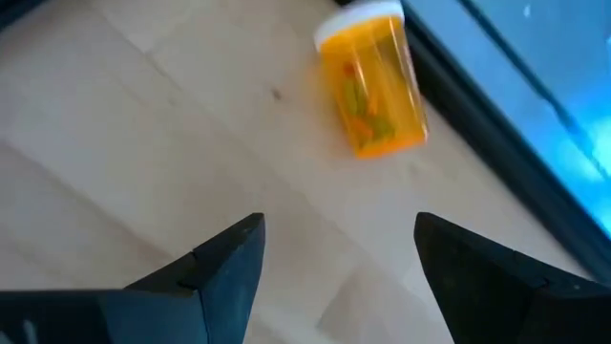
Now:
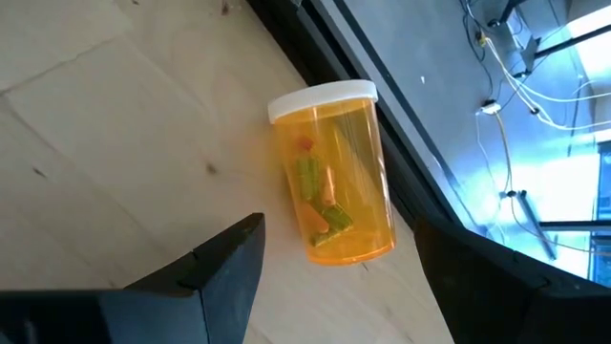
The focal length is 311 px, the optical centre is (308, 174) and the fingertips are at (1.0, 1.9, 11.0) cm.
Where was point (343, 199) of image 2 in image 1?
[383, 111]
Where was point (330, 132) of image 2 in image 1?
[364, 50]
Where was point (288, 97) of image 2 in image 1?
[327, 24]
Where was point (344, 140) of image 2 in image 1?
[375, 56]
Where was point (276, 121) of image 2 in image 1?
[321, 48]
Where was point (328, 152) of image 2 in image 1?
[365, 70]
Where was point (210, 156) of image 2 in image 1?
[274, 85]
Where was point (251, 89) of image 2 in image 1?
[300, 25]
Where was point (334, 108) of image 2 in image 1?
[363, 27]
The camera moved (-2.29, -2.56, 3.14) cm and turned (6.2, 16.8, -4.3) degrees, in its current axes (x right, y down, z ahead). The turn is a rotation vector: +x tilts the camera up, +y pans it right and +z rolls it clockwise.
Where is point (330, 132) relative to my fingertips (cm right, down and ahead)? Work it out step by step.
In image 1: (364, 50)
Lens distortion: small
Without the rotation = (364, 50) rotated by (-6.2, -16.8, 4.3) degrees = (279, 90)
Shift in x = 279 - 330 = -51 px
Pixels from centre = 279 - 308 = -29 px
Depth = (focal length * move right - pixels from centre * move ahead) / shift = (311 * (-2.29) - (-29) * 3.14) / (-51) = (-712.19 - (-91.06)) / (-51) = -621.13 / (-51) = 12.2 cm
Right of the camera = (x - centre x) * depth / focal length = (330 - 308) * 12.2 / 311 = 0.9 cm
Down from the camera = (y - centre y) * depth / focal length = (132 - 174) * 12.2 / 311 = -1.6 cm
From the fingertips = (right, down, depth) - fingertips = (0.9, -1.6, 12.2) - (1.0, 1.9, 11.0) = (-0.1, -3.5, 1.2) cm
Between the fingers? no
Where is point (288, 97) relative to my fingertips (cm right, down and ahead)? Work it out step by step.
In image 1: (327, 24)
Lens distortion: small
Without the rotation = (327, 24) rotated by (-6.2, -16.8, 4.3) degrees = (246, 60)
Shift in x = 246 - 288 = -42 px
Pixels from centre = 246 - 308 = -62 px
Depth = (focal length * move right - pixels from centre * move ahead) / shift = (311 * (-2.29) - (-62) * 3.14) / (-42) = (-712.19 - (-194.68)) / (-42) = -517.51 / (-42) = 12.3 cm
Right of the camera = (x - centre x) * depth / focal length = (288 - 308) * 12.3 / 311 = -0.8 cm
Down from the camera = (y - centre y) * depth / focal length = (97 - 174) * 12.3 / 311 = -3.0 cm
From the fingertips = (right, down, depth) - fingertips = (-0.8, -3.0, 12.3) - (1.0, 1.9, 11.0) = (-1.8, -4.9, 1.3) cm
Between the fingers? no
